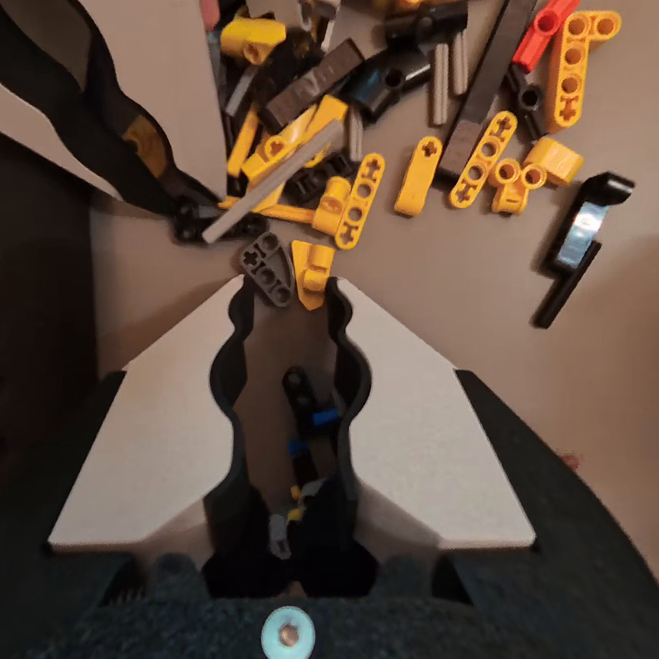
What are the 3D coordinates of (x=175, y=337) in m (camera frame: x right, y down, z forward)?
(-0.037, 0.002, 0.102)

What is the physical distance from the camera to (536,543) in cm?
6.5

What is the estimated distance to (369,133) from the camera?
14.8cm

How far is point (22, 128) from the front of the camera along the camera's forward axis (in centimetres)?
10.8

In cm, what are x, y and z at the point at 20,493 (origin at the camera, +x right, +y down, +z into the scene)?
(-4.8, 2.5, 6.6)

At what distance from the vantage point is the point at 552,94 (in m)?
0.14

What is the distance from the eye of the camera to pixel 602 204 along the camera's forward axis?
144 millimetres

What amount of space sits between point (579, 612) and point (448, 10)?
14.9cm

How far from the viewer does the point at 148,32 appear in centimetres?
9.0

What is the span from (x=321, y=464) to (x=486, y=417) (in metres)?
0.09

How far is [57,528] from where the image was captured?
62mm

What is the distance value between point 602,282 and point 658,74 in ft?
0.21

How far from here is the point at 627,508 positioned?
0.17m

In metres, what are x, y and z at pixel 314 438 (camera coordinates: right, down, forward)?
(-0.006, 0.037, 0.152)

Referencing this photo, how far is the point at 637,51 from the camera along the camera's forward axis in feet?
0.47

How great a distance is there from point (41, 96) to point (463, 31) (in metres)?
0.12
